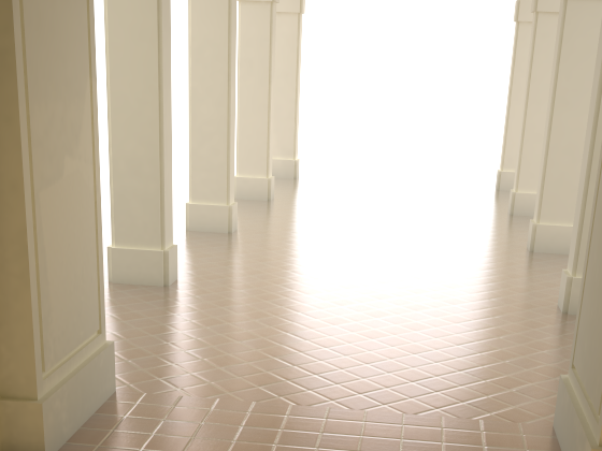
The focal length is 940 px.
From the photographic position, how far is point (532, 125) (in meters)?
18.0

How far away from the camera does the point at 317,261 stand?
13121 mm

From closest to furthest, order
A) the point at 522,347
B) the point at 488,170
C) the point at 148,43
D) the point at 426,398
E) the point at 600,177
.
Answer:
the point at 600,177 < the point at 426,398 < the point at 522,347 < the point at 148,43 < the point at 488,170

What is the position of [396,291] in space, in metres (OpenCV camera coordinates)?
(1.16, 0.80, 11.50)

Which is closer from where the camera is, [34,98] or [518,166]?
[34,98]

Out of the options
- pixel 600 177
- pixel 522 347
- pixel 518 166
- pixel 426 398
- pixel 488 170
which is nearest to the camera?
pixel 600 177

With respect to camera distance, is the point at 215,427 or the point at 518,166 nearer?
the point at 215,427

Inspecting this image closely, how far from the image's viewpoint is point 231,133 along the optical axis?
14948 millimetres

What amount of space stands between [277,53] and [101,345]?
15.6m

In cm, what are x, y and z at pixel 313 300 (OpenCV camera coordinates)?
(14, 86, 1090)

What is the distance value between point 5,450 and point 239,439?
1.60m

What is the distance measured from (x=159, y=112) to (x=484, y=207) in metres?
9.63

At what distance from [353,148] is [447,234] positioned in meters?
15.9

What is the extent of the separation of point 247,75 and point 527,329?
32.6 ft

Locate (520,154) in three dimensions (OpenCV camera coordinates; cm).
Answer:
(410, -129, 1811)

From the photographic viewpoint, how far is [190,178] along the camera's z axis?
15052mm

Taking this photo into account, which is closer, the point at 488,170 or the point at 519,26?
the point at 519,26

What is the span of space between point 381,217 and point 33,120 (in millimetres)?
11693

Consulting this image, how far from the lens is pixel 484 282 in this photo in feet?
40.0

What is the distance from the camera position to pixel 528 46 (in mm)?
21496

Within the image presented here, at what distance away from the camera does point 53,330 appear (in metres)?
6.35

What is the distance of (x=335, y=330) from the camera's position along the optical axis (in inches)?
380

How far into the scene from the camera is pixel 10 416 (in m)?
6.08
